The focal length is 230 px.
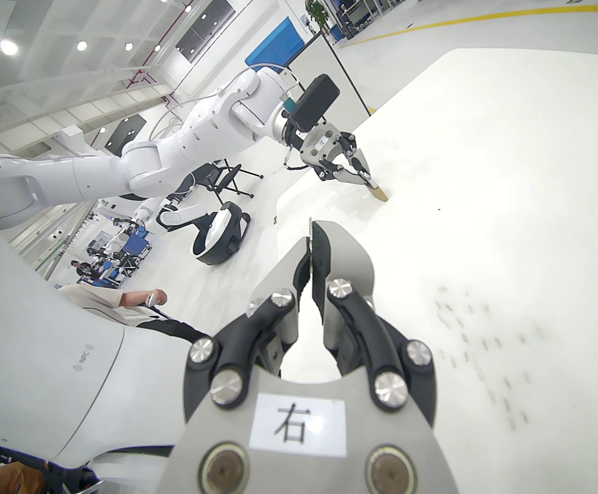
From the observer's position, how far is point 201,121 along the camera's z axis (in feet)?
1.317

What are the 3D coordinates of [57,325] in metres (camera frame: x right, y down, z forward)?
(-0.350, 0.124, 0.301)

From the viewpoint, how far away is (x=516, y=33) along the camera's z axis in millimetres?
1550

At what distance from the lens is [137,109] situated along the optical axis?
17.059ft

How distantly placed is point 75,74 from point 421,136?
6.285m

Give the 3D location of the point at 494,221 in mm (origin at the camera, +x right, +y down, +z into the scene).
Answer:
(202, -18, 226)

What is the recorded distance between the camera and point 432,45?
2.342 m

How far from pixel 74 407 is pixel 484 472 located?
452mm

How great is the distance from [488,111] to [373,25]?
19.827 feet

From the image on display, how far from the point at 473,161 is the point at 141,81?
7.492 meters

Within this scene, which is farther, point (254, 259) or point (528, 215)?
point (254, 259)

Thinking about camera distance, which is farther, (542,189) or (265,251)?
(265,251)

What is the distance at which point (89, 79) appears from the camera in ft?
13.713

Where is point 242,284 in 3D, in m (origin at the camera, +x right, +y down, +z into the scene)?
(-0.525, 0.421, 2.123)

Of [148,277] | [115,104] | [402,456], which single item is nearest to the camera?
[402,456]

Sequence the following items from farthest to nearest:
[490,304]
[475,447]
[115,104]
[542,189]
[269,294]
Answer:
[115,104] > [542,189] > [490,304] > [475,447] > [269,294]

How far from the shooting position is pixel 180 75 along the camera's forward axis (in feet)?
17.565

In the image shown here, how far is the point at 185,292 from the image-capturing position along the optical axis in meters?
3.013

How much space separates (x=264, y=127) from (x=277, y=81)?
2.94 inches

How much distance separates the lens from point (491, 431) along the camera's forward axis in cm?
14.4

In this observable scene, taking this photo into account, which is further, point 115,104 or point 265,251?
point 115,104

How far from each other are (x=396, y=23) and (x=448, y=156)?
5.148 metres

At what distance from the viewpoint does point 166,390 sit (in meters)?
0.351
